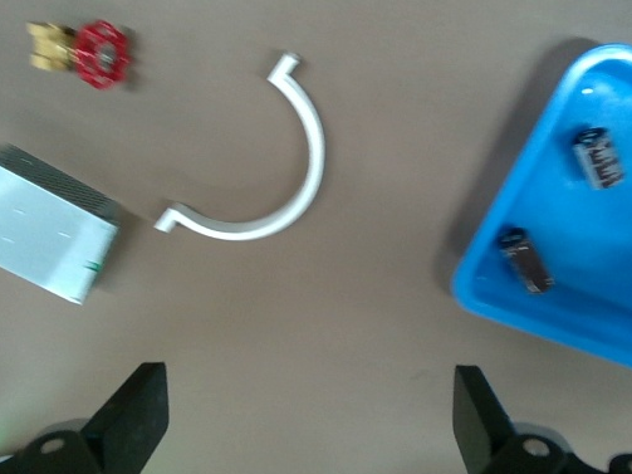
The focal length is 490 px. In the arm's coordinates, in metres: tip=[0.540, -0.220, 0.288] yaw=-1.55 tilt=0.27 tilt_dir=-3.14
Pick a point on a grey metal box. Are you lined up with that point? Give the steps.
Grey metal box: pixel (29, 226)
Going straight down, the gripper lands at: (330, 159)
Error right in the image ≈ -0.268 m
Error up in the image ≈ -0.048 m
Image right, in the arm's axes = (cos(yaw), sin(yaw)) = (cos(-1.55), sin(-1.55)) = (0.021, -1.000)
Image up, in the arm's axes = (-sin(yaw), cos(yaw)) = (1.000, 0.021)
Move = error right × image right + error up × image up = -0.268 × (0.021, -1.000) + (-0.048) × (1.000, 0.021) = (-0.054, 0.267) m
New position = tip + move = (0.540, -0.220) + (-0.054, 0.267) = (0.486, 0.047) m
Length of the move = √((-0.054)² + 0.267²) = 0.272 m
Lined up (within 0.02 m)? 0.272 ≥ 0.02, so no
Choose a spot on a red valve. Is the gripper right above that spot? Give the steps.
Red valve: pixel (98, 53)
Going straight down, the gripper lands at: (330, 159)
Error right in the image ≈ -0.174 m
Error up in the image ≈ 0.098 m
Image right, in the arm's axes = (cos(yaw), sin(yaw)) = (cos(-1.55), sin(-1.55)) = (0.021, -1.000)
Image up, in the arm's axes = (-sin(yaw), cos(yaw)) = (1.000, 0.021)
Move = error right × image right + error up × image up = -0.174 × (0.021, -1.000) + 0.098 × (1.000, 0.021) = (0.094, 0.176) m
New position = tip + move = (0.540, -0.220) + (0.094, 0.176) = (0.634, -0.044) m
Length of the move = √(0.094² + 0.176²) = 0.200 m
Lined up (within 0.02 m)? 0.200 ≥ 0.02, so no
